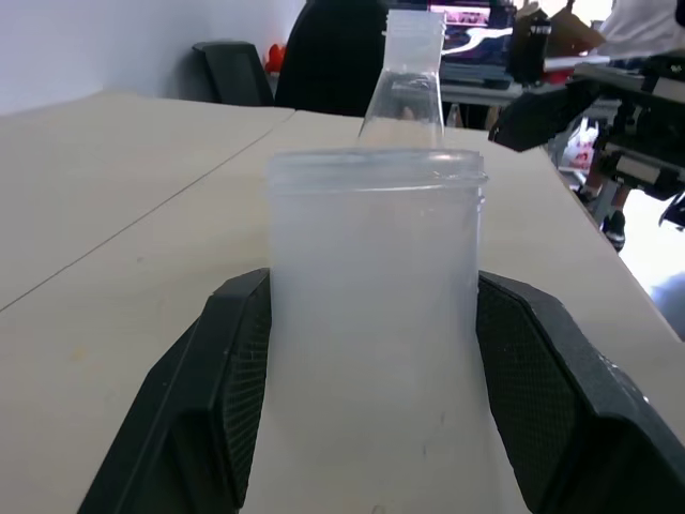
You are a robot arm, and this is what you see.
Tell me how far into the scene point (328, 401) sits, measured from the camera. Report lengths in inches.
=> 3.5
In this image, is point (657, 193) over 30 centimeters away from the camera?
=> No
